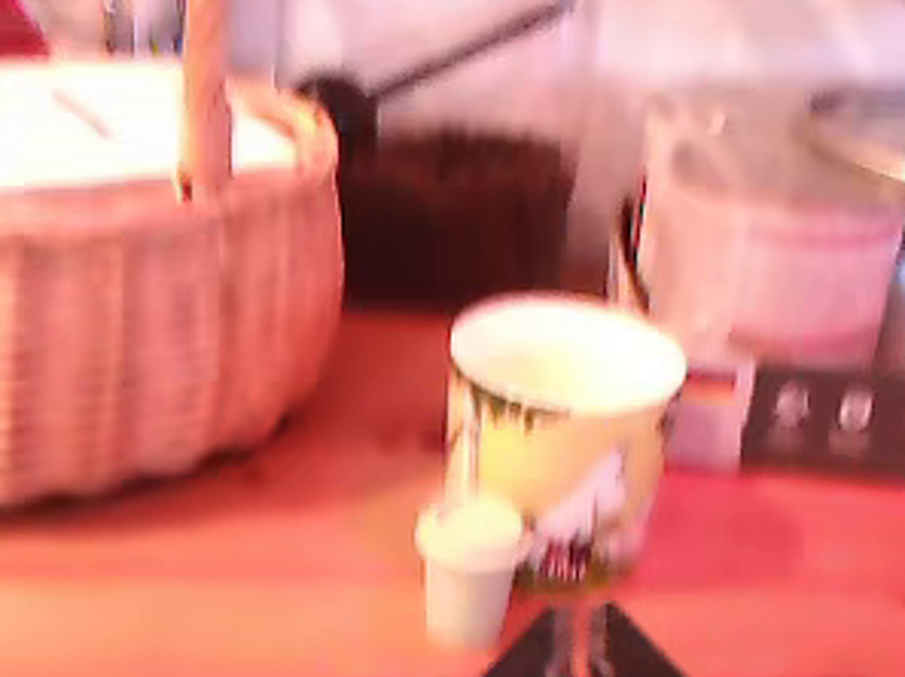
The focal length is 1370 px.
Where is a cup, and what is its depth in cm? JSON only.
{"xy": [577, 407], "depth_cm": 44.1}
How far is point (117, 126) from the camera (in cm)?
51.2
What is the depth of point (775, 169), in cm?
56.3
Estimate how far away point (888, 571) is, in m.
0.52
